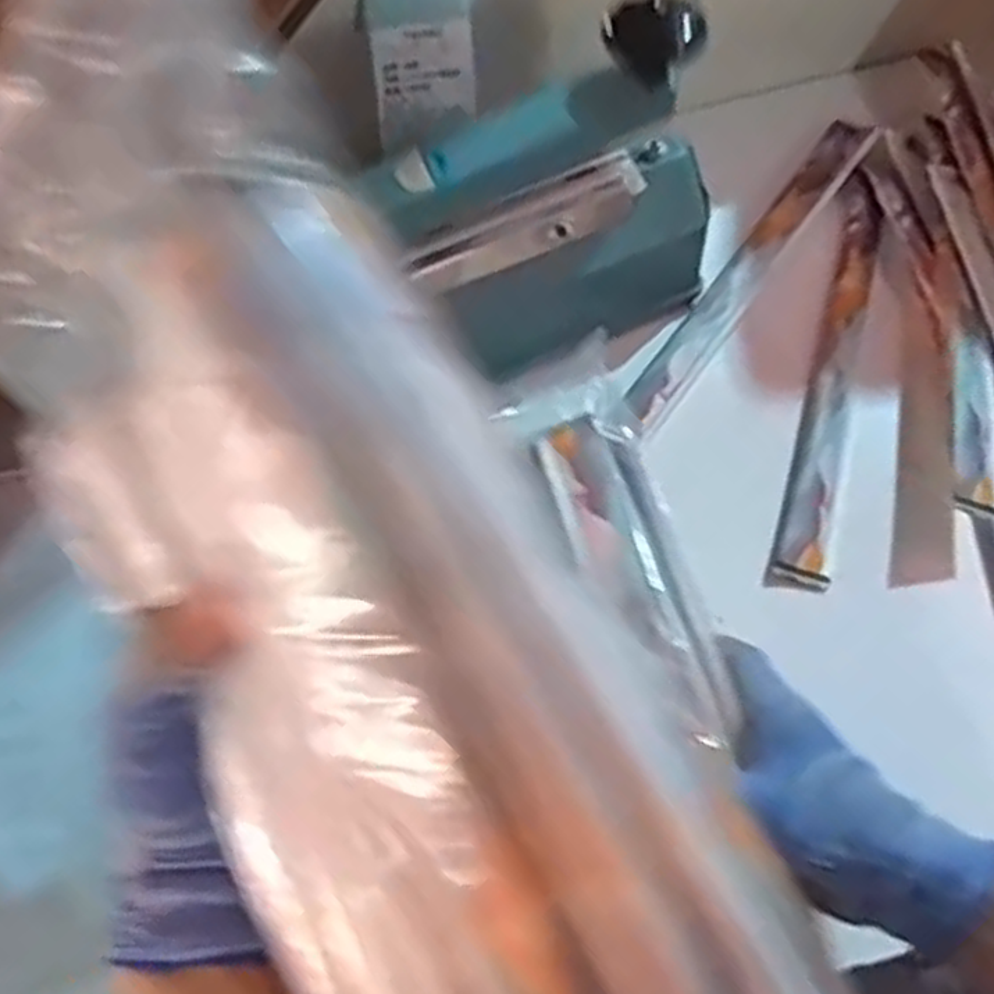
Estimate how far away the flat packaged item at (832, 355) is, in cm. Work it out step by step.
Opposite edges: (858, 172), (795, 589)
Physical size ≈ 22.9 cm
Size in the image = √((858 − 795)² + (589 − 172)²) = 422 px
Focal length ≈ 980 px
Depth = focal length × physical size / size in the image = 980 × 22.9 / 422 = 53.2 cm
